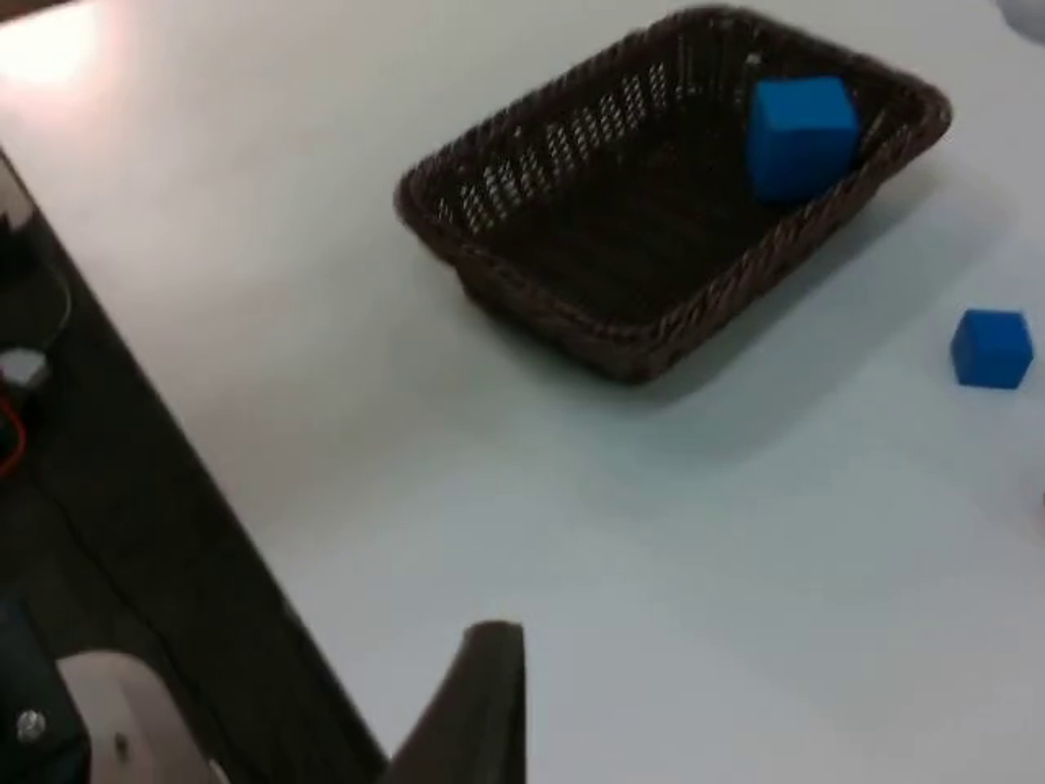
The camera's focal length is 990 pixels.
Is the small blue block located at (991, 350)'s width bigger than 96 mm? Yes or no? no
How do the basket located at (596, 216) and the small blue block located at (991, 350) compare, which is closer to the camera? small blue block
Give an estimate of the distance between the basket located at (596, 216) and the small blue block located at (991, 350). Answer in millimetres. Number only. 235
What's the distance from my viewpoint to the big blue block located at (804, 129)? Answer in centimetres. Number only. 56.3
